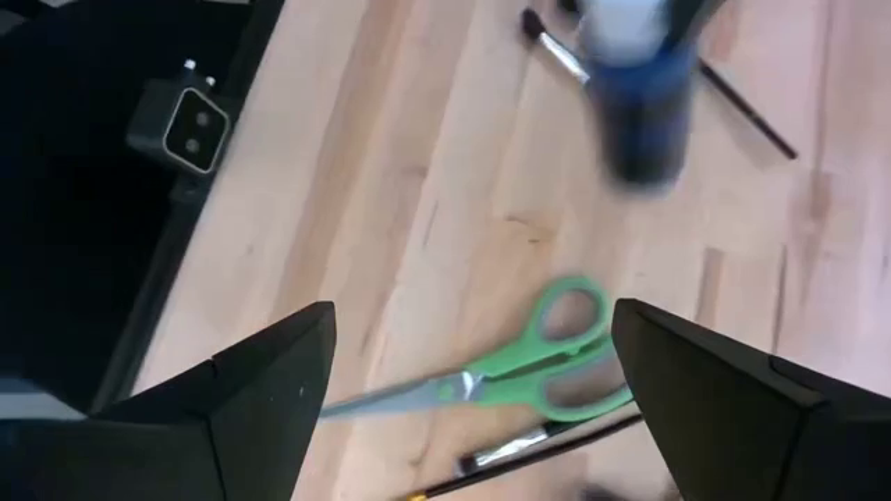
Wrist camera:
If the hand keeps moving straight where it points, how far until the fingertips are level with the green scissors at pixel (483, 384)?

Around 4.5 in

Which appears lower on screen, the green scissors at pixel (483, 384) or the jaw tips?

The green scissors at pixel (483, 384)

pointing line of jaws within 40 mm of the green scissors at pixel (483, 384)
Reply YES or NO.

NO

